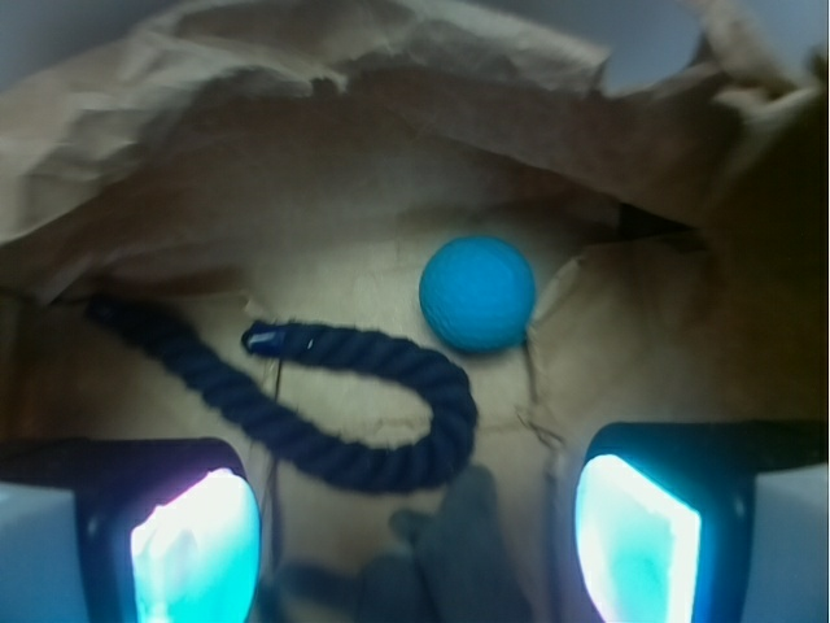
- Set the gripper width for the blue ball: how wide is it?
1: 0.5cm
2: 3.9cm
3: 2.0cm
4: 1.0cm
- 2
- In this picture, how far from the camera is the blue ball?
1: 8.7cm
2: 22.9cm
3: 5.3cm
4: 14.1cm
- 4
